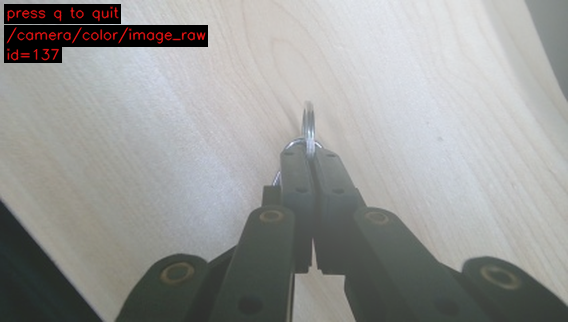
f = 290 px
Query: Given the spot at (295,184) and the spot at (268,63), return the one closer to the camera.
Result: Between the spot at (295,184) and the spot at (268,63), the lens is nearest to the spot at (295,184).
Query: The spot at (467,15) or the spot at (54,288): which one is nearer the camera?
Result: Comparing how far the spot at (467,15) and the spot at (54,288) are from the camera, the nearer is the spot at (467,15).
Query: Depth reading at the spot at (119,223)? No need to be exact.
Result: Measured from the camera, the spot at (119,223) is 128 mm away.
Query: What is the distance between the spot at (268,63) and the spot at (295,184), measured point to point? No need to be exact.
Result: The vector from the spot at (268,63) to the spot at (295,184) has a length of 58 mm.
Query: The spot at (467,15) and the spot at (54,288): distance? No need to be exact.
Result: The Euclidean distance from the spot at (467,15) to the spot at (54,288) measures 220 mm.
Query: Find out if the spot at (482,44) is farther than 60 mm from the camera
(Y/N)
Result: Y.
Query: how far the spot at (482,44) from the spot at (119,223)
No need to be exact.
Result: distance from the spot at (482,44) to the spot at (119,223) is roughly 170 mm
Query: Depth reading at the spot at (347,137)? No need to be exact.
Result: The depth of the spot at (347,137) is 123 mm.
